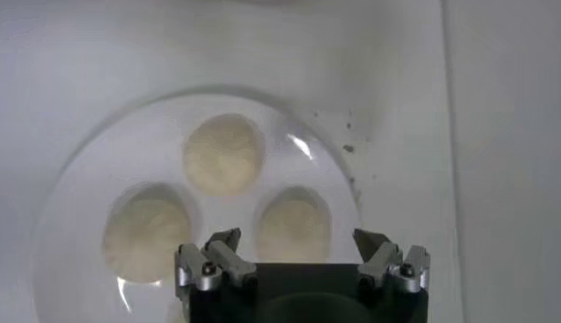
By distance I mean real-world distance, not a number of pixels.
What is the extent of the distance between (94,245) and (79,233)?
0.057 feet

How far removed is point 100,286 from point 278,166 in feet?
0.694

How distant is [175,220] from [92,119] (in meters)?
0.135

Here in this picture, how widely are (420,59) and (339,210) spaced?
23.9 cm

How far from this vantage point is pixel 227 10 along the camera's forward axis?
36.2 cm

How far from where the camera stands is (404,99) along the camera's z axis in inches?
15.50

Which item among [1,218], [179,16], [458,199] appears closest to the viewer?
[1,218]

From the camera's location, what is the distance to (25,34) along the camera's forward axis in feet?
1.031

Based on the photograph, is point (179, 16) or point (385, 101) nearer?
point (179, 16)

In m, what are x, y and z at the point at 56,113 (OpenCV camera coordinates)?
(-0.227, -0.048, 0.307)

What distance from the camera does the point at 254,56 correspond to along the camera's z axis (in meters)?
0.360

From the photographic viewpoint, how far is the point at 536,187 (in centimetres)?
41.0

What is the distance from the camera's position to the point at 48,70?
31.3 cm

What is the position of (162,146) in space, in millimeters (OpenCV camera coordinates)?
(-122, -15, 314)

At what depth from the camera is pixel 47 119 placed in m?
0.305

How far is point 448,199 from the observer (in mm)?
385

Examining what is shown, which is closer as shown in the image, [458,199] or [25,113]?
[25,113]
